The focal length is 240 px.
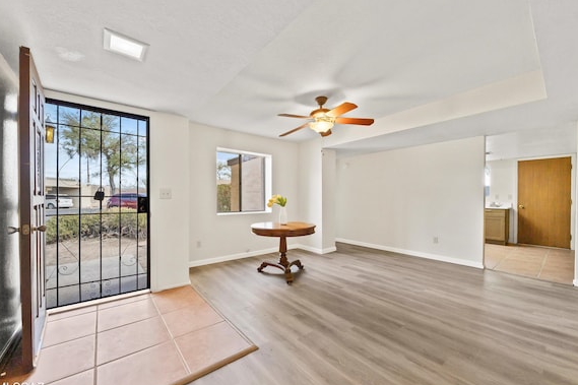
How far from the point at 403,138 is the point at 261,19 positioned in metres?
3.60

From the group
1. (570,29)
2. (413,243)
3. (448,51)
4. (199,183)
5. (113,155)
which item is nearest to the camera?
(570,29)

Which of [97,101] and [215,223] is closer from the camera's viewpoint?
[97,101]

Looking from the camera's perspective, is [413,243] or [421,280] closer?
[421,280]

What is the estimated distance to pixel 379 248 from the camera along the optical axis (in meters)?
5.56

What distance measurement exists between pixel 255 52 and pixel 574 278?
4.88 m

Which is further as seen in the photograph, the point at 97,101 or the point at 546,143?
the point at 546,143

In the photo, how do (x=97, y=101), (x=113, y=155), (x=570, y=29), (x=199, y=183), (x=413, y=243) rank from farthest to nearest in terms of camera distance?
(x=413, y=243), (x=199, y=183), (x=113, y=155), (x=97, y=101), (x=570, y=29)

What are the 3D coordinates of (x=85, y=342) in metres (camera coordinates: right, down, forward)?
(-1.67, 1.23, 1.95)

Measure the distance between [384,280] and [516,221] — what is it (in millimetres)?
5197

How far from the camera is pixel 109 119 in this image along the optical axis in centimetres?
306

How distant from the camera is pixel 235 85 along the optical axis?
2.73 metres

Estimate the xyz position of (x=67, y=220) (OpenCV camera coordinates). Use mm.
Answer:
(-2903, 371, 3093)

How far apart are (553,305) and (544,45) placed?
8.95 ft

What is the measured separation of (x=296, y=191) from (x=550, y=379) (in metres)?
4.37

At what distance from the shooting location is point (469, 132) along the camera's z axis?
13.0 ft

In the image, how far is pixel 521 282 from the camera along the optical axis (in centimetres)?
350

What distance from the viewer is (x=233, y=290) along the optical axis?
3103 mm

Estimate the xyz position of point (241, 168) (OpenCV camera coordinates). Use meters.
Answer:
(-1.00, -0.50, 5.00)

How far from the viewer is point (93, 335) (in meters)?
2.05

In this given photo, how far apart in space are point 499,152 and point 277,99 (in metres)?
5.64

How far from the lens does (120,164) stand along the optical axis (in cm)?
313

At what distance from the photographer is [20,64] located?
1.57 metres
